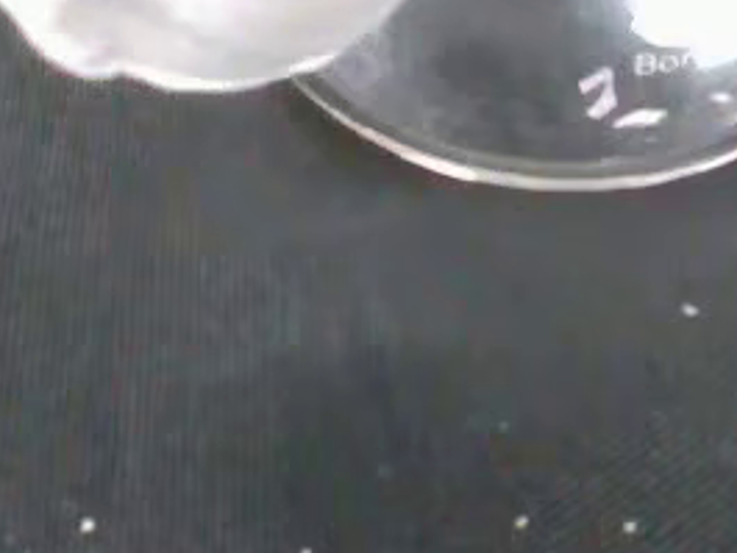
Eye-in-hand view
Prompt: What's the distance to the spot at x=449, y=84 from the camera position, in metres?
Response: Somewhere near 0.147 metres.

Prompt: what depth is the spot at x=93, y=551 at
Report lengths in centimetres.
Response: Estimated at 12.8 centimetres.

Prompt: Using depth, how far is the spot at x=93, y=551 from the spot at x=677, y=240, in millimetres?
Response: Around 56 millimetres, point to point.

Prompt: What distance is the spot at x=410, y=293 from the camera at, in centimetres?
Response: Close to 14.3 centimetres.

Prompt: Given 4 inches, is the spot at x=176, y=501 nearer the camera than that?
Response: nope

